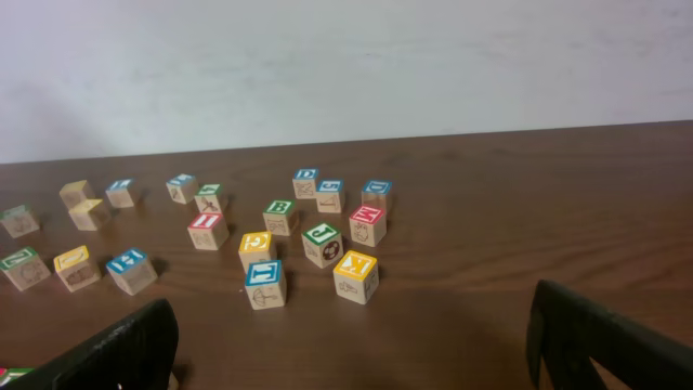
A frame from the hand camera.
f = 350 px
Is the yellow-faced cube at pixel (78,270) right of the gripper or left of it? left
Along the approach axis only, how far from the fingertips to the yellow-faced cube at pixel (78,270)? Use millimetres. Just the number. 220
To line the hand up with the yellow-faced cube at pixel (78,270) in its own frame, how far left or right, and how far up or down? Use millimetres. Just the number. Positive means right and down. [-274, 150]
